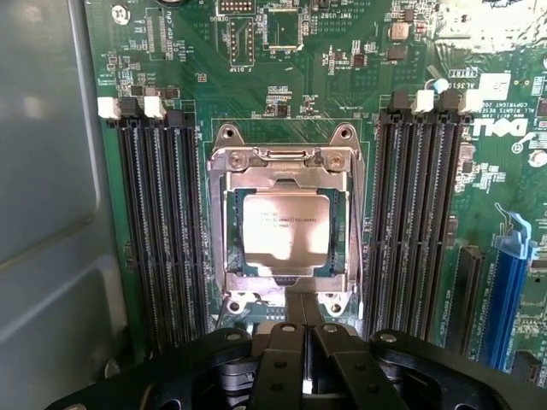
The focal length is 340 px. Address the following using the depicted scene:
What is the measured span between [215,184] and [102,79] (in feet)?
0.238

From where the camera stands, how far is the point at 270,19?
147mm

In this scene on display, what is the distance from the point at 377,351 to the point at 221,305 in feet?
0.347

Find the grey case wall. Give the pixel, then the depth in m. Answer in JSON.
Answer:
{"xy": [42, 214], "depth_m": 0.129}

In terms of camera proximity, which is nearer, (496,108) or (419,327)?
(496,108)

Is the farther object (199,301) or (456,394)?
(199,301)

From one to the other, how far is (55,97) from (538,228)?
0.233 meters

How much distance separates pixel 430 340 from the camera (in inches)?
7.36

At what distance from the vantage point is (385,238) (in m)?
0.170

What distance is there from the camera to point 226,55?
0.499 ft

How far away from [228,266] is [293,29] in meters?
0.118

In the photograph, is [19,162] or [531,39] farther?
[531,39]

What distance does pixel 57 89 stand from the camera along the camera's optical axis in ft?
0.448

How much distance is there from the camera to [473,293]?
0.560 feet

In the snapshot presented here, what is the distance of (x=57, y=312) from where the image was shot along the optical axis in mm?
140

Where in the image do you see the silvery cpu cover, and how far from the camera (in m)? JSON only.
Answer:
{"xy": [282, 164], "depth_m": 0.159}

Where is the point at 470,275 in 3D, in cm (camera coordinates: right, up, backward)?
(9.9, -3.3, -16.7)

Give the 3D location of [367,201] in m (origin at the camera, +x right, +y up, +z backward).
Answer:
(0.046, 0.004, -0.166)

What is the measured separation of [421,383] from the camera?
0.092m
